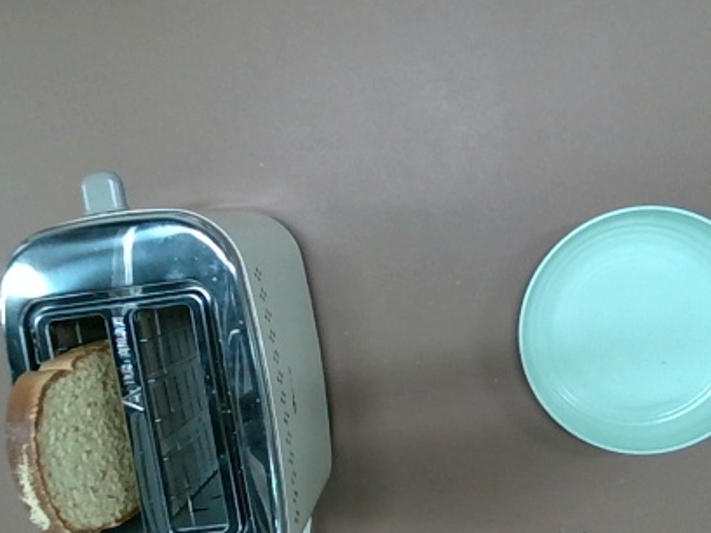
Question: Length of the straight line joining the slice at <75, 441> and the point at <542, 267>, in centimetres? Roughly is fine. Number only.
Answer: 35

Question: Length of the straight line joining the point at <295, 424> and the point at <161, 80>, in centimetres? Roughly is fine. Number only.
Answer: 31

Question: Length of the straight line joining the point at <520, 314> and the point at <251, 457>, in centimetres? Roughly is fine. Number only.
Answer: 26

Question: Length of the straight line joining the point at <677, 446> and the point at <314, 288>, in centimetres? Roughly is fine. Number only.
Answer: 32

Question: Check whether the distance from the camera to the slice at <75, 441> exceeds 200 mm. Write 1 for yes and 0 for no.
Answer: 1

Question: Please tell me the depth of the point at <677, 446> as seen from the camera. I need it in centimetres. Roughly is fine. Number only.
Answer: 52

